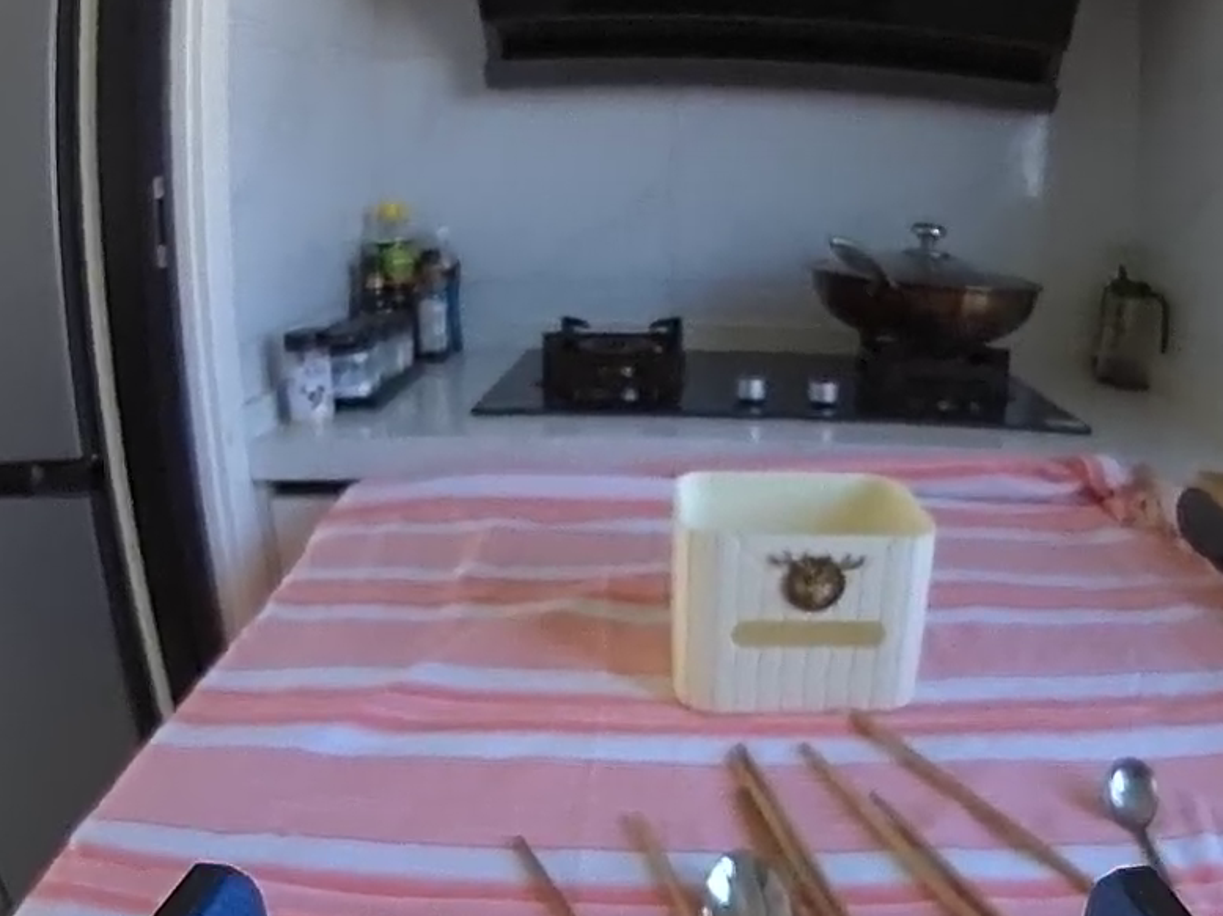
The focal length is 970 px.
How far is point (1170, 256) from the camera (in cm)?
131.8
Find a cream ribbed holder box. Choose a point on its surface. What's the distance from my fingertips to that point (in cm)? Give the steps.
Where the fingertips would meet: pixel (669, 850), depth ≈ 13.1 cm
Cream ribbed holder box: pixel (797, 574), depth ≈ 58.6 cm
Ahead = object depth − fingertip depth = 58.6 − 13.1 = 45.5 cm
Right of the fingertips ≈ 7.7 cm
Down from the fingertips ≈ -4.9 cm
Distance = √(ahead² + right² + down²) = √(45.5² + 7.7² + (-4.9)²) = 46.4 cm
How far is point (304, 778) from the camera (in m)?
0.546
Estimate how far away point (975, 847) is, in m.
0.499
